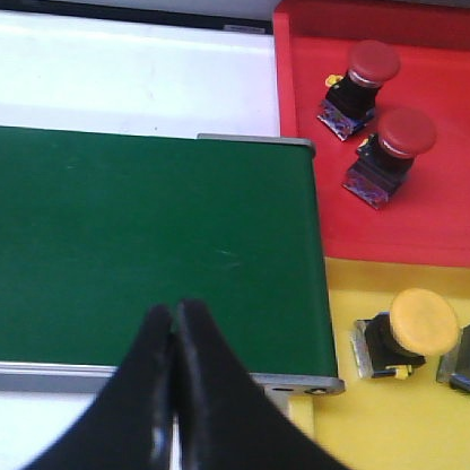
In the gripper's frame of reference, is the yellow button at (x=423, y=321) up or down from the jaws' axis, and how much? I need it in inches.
3.9 down

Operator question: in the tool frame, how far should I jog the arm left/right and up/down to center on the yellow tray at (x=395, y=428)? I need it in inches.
5.2 right and 7.2 down

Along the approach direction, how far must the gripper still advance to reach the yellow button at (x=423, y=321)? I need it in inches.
6.4

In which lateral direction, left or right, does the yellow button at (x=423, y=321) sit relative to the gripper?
right

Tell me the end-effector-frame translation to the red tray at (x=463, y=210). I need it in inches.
8.5 right, 3.5 down and 11.7 forward

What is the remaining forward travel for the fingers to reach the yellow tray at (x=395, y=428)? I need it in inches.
6.9

